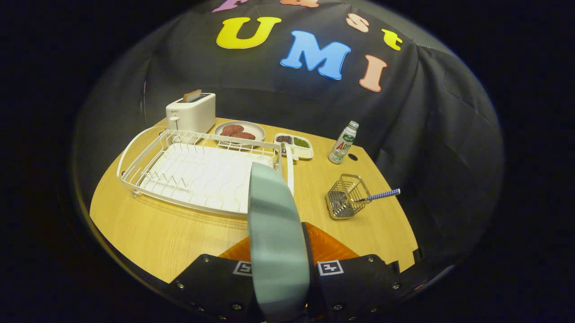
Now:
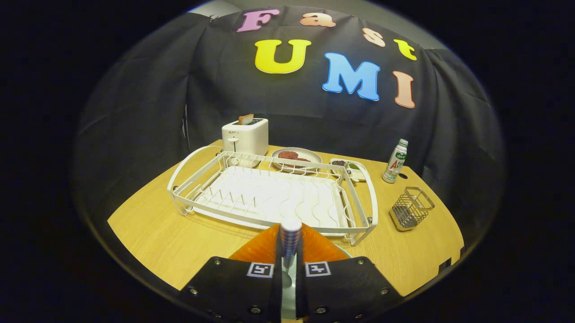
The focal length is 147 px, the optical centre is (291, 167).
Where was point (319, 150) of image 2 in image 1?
[269, 123]
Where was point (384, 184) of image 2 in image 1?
[328, 164]
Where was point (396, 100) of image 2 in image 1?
[361, 82]
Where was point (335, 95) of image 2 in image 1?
[293, 71]
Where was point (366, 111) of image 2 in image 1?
[325, 88]
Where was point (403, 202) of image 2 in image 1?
[341, 187]
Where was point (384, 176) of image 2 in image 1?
[330, 156]
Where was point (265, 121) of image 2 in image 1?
[211, 96]
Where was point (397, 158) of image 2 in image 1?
[344, 140]
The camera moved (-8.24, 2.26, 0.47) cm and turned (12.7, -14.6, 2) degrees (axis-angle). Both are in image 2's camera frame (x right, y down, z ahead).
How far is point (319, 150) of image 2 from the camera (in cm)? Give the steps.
Match in image 1: (269, 123)
Lens distortion: too large to triangulate
Depth by eye ≈ 83.1 cm
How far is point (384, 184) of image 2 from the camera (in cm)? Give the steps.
Match in image 1: (328, 164)
Lens distortion: too large to triangulate
Depth by eye ≈ 49.7 cm
